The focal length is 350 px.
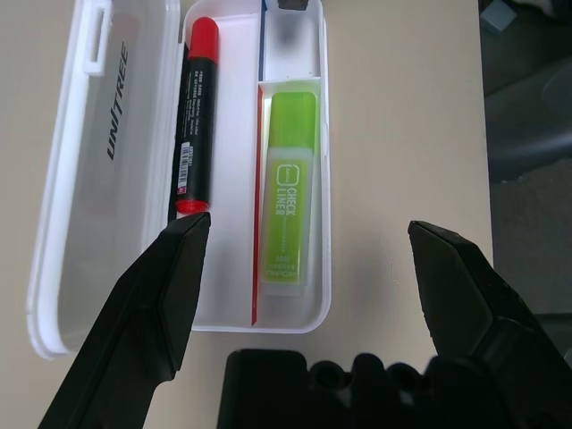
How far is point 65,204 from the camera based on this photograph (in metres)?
0.110

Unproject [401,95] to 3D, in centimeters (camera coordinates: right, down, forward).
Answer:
(6.7, -6.9, 20.2)

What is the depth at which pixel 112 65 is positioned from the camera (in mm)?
146

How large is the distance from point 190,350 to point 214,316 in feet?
0.072

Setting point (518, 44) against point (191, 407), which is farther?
point (518, 44)

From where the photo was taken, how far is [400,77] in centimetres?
20.4

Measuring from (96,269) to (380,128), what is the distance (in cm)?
15.8

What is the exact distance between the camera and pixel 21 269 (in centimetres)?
21.0

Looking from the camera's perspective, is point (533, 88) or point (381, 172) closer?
point (381, 172)

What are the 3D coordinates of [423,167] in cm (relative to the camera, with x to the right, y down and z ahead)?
(7.5, -2.6, 19.0)

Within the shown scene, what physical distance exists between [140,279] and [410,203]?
0.145 m

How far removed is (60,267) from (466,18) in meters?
0.241

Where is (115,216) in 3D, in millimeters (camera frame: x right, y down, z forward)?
(-69, 1, 144)

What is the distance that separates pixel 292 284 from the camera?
0.178 metres

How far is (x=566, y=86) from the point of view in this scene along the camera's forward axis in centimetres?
31.7

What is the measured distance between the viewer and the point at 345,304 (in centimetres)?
17.9

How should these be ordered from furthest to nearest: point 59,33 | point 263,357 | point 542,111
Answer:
point 542,111 → point 59,33 → point 263,357

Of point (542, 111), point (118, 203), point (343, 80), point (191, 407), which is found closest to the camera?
point (118, 203)

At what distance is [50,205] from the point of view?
108mm

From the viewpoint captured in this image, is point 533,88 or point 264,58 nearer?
point 264,58

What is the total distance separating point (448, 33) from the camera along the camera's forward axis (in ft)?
0.675

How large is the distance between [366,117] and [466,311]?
0.141 meters

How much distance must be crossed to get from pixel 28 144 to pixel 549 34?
3.846 ft
